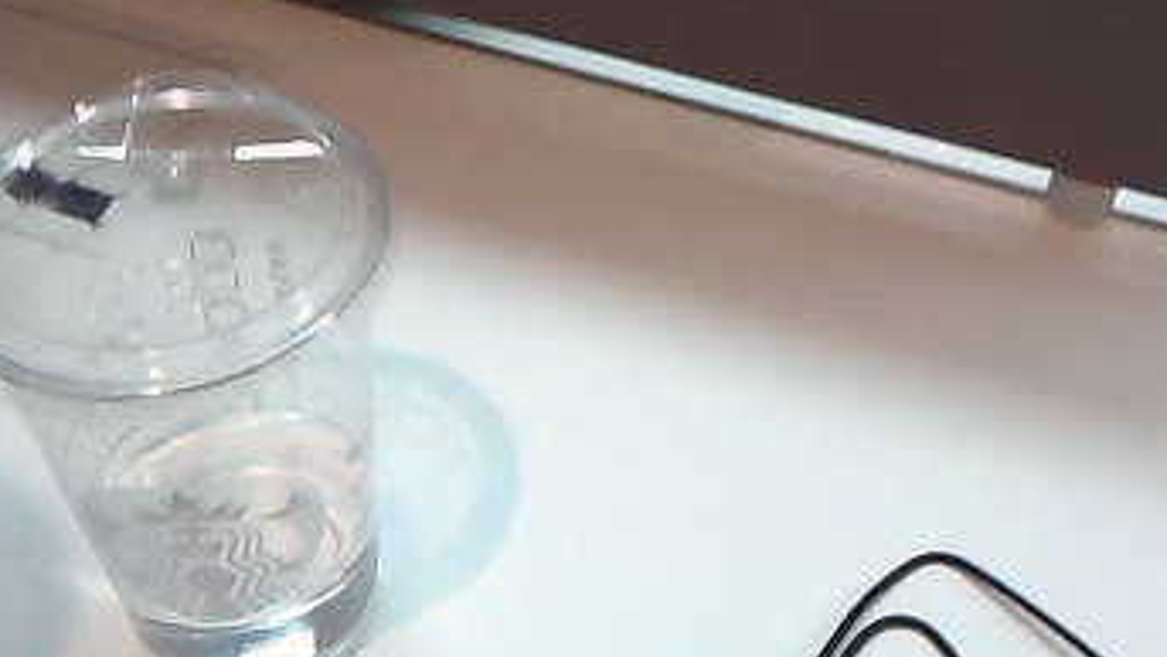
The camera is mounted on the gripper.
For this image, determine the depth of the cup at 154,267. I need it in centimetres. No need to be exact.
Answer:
33 centimetres
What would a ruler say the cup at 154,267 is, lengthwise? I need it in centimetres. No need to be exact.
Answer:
15 centimetres
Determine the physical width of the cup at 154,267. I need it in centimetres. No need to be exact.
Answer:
8 centimetres
